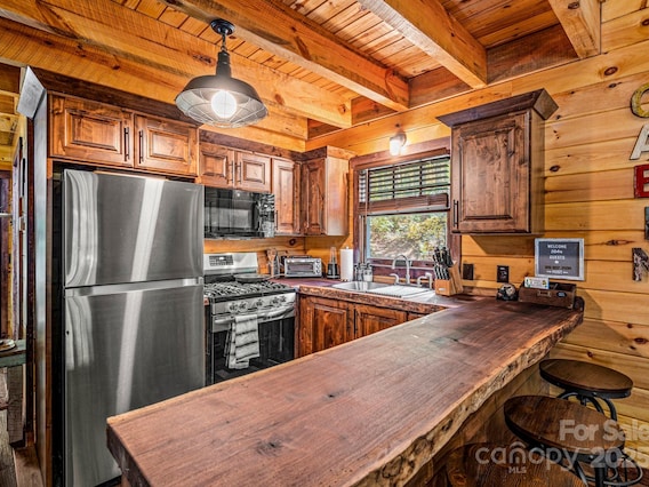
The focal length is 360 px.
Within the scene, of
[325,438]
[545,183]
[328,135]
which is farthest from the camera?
[328,135]

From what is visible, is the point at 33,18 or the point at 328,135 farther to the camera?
the point at 328,135

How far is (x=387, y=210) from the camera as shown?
3.40 m

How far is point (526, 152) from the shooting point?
2164 mm

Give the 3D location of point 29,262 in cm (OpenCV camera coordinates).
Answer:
(-200, 13, 234)

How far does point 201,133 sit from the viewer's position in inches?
121

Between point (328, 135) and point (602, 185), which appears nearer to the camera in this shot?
point (602, 185)

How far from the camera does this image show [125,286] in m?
2.12

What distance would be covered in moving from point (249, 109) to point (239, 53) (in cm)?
93

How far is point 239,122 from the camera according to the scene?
2220 mm

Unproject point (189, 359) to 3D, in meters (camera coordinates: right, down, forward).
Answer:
(-0.93, 0.80, 2.42)

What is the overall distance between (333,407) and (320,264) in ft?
9.50

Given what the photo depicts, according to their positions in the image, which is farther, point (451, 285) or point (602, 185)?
point (451, 285)

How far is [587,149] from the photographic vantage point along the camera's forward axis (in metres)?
2.24

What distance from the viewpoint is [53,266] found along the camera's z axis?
1982mm

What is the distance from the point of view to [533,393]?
81.5 inches

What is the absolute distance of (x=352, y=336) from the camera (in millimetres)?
2820

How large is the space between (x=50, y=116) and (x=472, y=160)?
8.47ft

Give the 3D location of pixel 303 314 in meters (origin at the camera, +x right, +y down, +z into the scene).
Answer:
(-0.19, 0.64, 3.17)

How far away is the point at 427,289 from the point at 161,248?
2.08 meters

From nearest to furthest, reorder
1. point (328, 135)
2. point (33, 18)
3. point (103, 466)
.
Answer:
point (33, 18) → point (103, 466) → point (328, 135)

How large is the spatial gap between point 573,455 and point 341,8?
7.92 feet

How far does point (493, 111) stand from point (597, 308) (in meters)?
1.35
